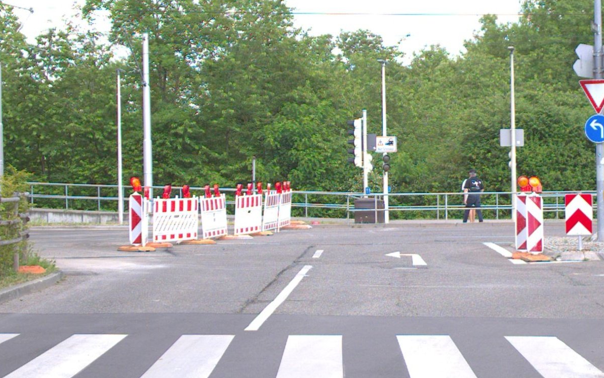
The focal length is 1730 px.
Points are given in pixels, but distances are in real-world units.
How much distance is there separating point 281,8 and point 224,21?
233 cm

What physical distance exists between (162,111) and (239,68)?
3.33 m

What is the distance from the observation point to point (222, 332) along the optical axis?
55.2 ft

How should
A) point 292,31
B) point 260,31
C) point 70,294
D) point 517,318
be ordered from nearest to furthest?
point 517,318
point 70,294
point 292,31
point 260,31

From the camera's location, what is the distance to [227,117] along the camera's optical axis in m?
67.7

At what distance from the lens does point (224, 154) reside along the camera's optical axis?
6945cm

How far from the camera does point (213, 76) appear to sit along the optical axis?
6610 centimetres

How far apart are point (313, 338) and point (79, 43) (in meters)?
53.6

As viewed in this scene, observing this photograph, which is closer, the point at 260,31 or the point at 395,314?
the point at 395,314

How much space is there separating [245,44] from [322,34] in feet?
12.7

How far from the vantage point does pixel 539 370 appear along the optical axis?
13.6m

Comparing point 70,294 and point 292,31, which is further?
point 292,31

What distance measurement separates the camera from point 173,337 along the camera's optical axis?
643 inches

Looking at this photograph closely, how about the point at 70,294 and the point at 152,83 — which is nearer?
the point at 70,294

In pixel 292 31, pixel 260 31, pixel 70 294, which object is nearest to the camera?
pixel 70 294

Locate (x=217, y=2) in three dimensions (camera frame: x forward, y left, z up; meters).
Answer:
(65.71, 3.17, 7.00)

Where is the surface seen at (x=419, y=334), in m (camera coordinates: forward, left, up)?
(16.86, -1.14, -1.40)

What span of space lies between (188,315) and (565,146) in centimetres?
4669

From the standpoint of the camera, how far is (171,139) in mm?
67484

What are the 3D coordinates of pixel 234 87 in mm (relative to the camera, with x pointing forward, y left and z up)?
(67648, 2615, 3900)

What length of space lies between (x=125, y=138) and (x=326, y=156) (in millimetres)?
8227

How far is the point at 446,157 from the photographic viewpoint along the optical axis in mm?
66794

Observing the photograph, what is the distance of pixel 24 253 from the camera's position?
2396cm
